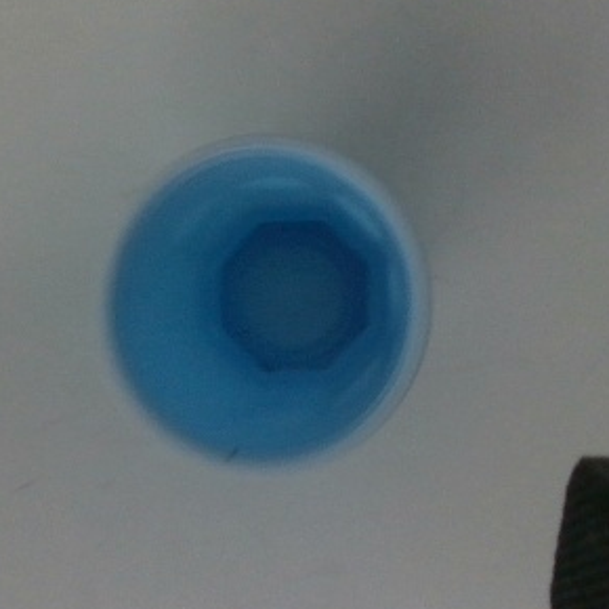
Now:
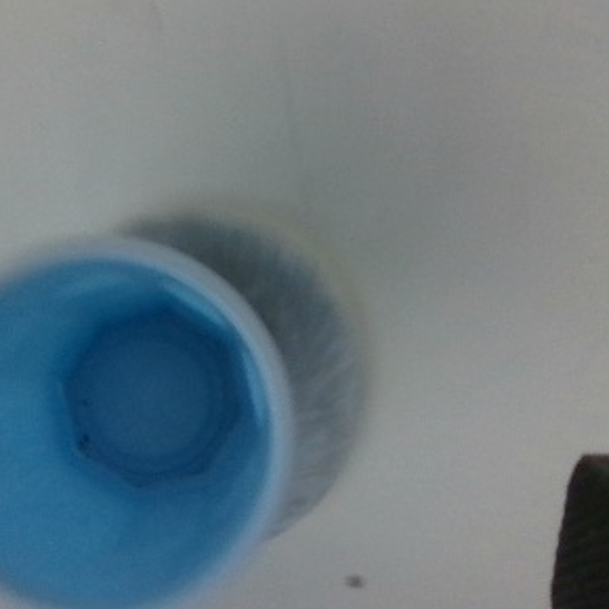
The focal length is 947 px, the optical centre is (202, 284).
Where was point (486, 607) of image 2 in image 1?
[2, 280]
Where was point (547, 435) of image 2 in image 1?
out of view
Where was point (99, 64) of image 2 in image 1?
out of view
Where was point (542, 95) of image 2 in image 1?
out of view
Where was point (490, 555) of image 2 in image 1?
out of view
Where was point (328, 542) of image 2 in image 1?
out of view
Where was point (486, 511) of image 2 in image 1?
out of view
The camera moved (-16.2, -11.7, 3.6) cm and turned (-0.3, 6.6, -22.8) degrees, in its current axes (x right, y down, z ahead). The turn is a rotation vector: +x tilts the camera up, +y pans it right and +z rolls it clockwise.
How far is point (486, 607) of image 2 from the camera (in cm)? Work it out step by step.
Same point in image 1: (2, 280)
Lens distortion: small
Without the rotation = (2, 280) rotated by (0.3, -6.6, 22.8) degrees = (-94, 173)
Parallax in x = -94 - 486 = -580 px
Pixels from centre = -94 - 202 = -296 px
Depth = (focal length × move right - pixels from centre × move ahead) / parallax = (947 × (-16.2) - (-296) × 3.6) / (-580) = (-15341.4 - (-1065.6)) / (-580) = -14275.8 / (-580) = 24.6 cm
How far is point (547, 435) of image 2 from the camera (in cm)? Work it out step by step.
Same point in image 1: out of view, so can't triangulate
Estimated depth ≈ 24.8 cm
